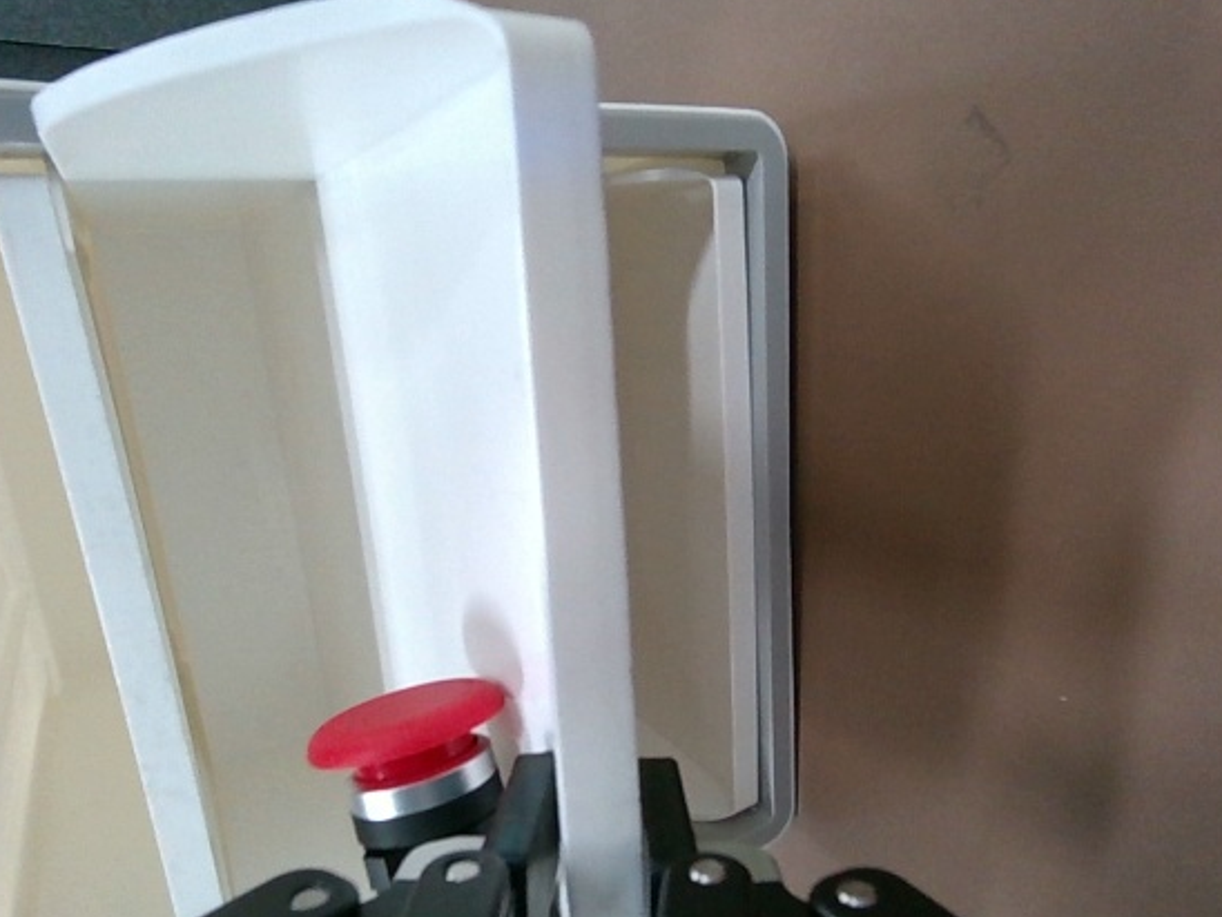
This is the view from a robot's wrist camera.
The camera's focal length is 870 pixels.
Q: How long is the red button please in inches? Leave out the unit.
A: 1.4
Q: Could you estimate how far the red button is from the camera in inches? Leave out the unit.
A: 6.2
